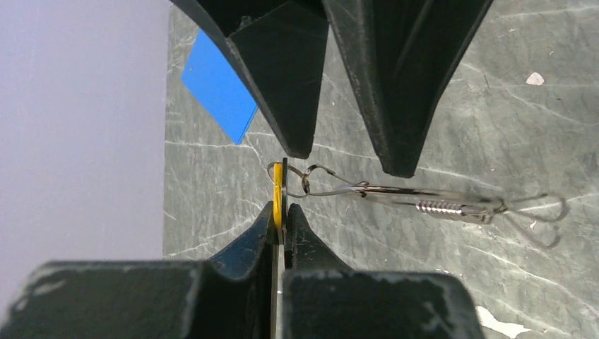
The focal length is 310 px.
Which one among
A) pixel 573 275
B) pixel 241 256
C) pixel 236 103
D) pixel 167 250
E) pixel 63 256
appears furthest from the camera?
pixel 167 250

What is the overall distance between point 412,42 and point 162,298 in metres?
0.10

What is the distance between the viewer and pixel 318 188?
0.34 m

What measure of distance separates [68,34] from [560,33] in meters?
0.72

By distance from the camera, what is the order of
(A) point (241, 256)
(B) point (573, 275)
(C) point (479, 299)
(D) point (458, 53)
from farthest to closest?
(C) point (479, 299) → (B) point (573, 275) → (D) point (458, 53) → (A) point (241, 256)

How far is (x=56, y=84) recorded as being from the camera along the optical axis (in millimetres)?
535

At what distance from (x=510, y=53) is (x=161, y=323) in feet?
0.92

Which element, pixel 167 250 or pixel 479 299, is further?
pixel 167 250

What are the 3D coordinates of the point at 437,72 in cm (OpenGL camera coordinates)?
(4.7, 3.4, -10.3)

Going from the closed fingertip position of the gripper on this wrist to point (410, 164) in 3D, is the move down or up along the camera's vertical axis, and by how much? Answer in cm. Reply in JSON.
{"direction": "up", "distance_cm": 2.0}

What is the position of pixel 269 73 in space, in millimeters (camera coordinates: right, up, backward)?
(-14, 46, -144)

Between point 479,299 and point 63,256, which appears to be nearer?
point 479,299

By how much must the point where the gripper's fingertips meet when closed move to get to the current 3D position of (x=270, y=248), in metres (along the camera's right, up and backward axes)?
(-0.002, -0.005, 0.061)

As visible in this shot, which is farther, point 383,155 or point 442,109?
point 442,109

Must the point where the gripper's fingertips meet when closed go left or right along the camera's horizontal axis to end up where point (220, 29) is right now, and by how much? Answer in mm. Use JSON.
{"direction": "left", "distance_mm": 28}

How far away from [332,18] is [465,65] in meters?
0.21

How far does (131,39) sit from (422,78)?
71.5 centimetres

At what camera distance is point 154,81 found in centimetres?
66.5

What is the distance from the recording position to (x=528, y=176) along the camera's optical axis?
0.695ft

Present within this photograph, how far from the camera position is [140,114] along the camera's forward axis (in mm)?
632

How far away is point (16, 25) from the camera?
50.8cm

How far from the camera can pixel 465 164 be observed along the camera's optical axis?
241 millimetres

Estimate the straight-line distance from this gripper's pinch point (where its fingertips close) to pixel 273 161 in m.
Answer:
0.26

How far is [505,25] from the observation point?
0.23 m

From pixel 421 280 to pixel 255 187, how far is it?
1.307ft

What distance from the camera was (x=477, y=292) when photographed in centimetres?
22.8

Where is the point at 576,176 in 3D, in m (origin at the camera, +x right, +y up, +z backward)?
(0.179, -0.004, -0.195)
